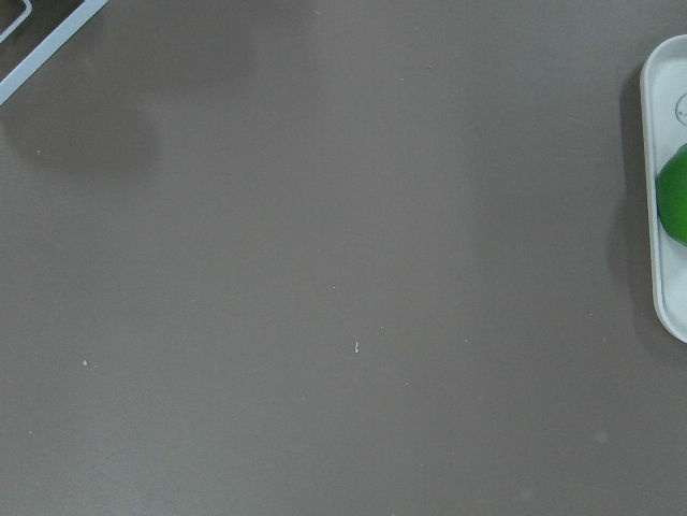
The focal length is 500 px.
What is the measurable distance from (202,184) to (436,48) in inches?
7.66

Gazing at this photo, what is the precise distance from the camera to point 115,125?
1.166 ft

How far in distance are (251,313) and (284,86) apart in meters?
0.163

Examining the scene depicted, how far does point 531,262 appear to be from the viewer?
0.352 metres

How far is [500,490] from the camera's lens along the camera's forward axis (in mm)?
340

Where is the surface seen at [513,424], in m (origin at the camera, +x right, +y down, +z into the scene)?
(0.117, 0.112, 0.344)

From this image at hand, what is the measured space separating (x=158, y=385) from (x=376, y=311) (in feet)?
0.519

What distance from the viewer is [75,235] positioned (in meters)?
0.350

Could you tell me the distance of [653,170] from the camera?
1.146 ft

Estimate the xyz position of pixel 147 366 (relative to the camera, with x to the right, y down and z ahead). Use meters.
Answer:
(-0.135, 0.072, 0.344)

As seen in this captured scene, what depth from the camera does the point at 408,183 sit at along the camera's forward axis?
0.355m

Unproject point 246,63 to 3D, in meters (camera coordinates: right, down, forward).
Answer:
(-0.070, -0.142, 0.359)

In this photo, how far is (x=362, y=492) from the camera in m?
0.339

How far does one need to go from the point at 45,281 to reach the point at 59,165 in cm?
8.2

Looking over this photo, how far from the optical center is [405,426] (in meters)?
0.343

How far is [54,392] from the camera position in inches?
13.45

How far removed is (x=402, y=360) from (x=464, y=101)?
19.0 centimetres

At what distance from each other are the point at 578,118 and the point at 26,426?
0.442 meters
